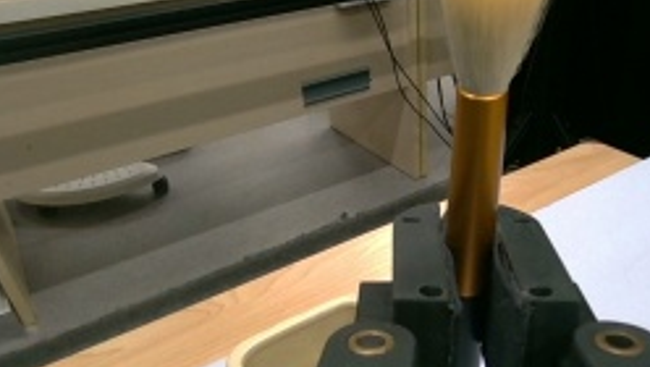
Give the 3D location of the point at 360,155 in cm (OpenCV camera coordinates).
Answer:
(13.3, -9.7, 205.3)

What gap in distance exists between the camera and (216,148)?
7.285 ft

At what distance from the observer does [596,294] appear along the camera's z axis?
416 millimetres

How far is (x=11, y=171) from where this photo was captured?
1314 mm

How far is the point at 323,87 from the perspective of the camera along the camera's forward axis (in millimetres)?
1580

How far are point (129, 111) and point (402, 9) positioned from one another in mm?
755

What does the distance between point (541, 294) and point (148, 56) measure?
136.2cm

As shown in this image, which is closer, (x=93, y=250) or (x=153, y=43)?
(x=153, y=43)

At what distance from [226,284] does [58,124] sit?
1.719 feet

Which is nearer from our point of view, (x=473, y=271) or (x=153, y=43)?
(x=473, y=271)

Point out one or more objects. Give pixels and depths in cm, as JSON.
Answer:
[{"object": "makeup brush", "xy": [473, 169], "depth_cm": 8.6}]

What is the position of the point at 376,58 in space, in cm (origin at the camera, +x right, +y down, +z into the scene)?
(14.8, -34.7, 161.3)

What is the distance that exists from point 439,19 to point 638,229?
1281 millimetres

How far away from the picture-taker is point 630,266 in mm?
442

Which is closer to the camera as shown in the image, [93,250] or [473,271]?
[473,271]

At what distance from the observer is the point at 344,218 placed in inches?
66.71

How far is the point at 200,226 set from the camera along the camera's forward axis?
1738mm

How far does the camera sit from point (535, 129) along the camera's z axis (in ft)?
5.056
